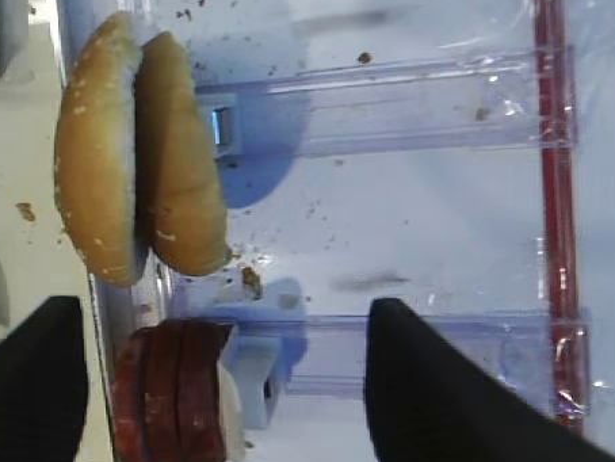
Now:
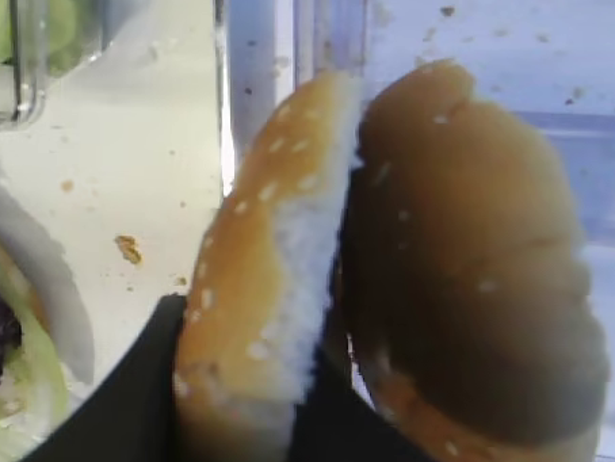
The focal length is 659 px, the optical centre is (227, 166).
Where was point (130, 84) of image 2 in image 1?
[19, 95]
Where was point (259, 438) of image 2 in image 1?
moved
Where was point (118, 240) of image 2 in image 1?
[18, 205]
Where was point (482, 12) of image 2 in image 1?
[213, 27]
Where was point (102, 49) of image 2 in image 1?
out of view
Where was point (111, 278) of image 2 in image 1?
[16, 236]
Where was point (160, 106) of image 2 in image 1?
[39, 107]
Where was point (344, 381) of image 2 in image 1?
on the gripper
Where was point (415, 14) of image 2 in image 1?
[177, 32]
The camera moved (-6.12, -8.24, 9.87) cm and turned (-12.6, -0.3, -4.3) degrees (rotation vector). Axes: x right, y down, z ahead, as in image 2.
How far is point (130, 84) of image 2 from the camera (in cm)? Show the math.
Same point in image 1: (19, 95)
Lens distortion: small
Without the rotation = (19, 95) rotated by (12.6, 0.3, 4.3) degrees = (24, -74)
Disparity in y = -74 - 84 = -158 px
Pixels from centre = -74 - 166 = -240 px
Depth = (focal length * move down - pixels from centre * move ahead) / disparity = (659 * (-8.24) - (-240) * 9.87) / (-158) = (-5430.16 - (-2368.8)) / (-158) = -3061.36 / (-158) = 19.4 cm
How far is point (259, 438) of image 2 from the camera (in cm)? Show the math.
Same point in image 1: it moved, so can't triangulate
Depth: about 7.2 cm
